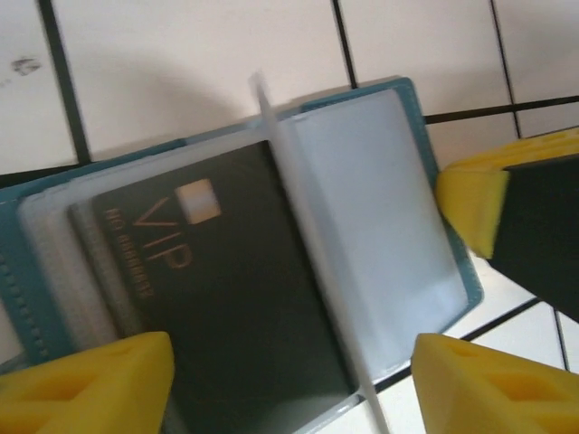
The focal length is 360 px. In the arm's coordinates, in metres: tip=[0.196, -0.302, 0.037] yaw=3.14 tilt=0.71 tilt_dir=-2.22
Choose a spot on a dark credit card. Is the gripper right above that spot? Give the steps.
Dark credit card: at (226, 299)
Where the gripper would land: (268, 336)
Offset right in the picture ≈ -0.013 m
Offset up in the picture ≈ 0.012 m
Picture right, in the arm's axes = (cos(yaw), sin(yaw)) = (cos(3.14), sin(3.14)) = (-1.000, 0.002)
Picture up, in the arm's axes = (-sin(yaw), cos(yaw)) = (-0.002, -1.000)
Move = offset right * picture right + offset up * picture up = -0.013 * (-1.000, 0.002) + 0.012 * (-0.002, -1.000) = (0.013, -0.012) m
Target = tip + move = (0.196, -0.302) + (0.013, -0.012) = (0.209, -0.314) m
Distance to move = sqrt(0.013^2 + (-0.012)^2) = 0.018 m
Lined up (within 0.02 m)? 0.018 < 0.02, so yes
